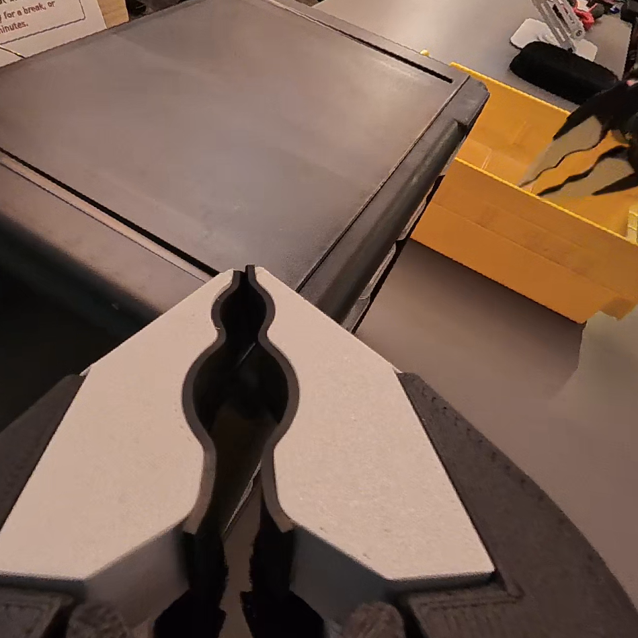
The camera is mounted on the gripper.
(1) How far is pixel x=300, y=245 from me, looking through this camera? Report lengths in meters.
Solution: 0.173 meters.
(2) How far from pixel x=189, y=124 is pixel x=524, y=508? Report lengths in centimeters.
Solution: 17.7 centimeters.
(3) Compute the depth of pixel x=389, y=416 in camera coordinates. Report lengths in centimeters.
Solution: 8.9 centimeters.
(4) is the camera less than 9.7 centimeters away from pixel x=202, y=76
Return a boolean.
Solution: False
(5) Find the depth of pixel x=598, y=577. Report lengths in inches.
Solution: 2.7 inches.
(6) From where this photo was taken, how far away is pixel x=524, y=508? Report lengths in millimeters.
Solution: 76 millimeters.
